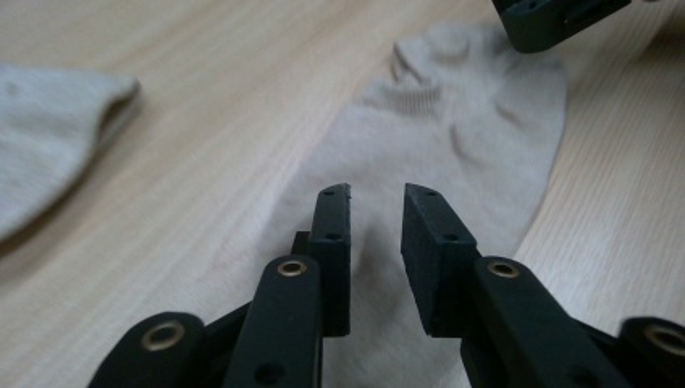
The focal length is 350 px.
Out of the point at (257, 201) and the point at (257, 88), which is closer in?
The point at (257, 201).
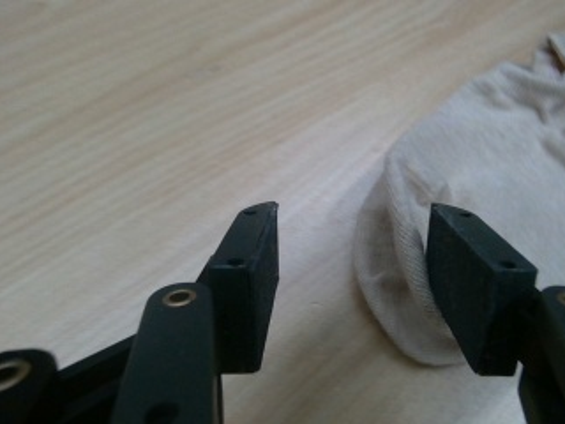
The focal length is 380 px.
Out of the point at (138, 34) and the point at (67, 345), which is closer in?
The point at (67, 345).
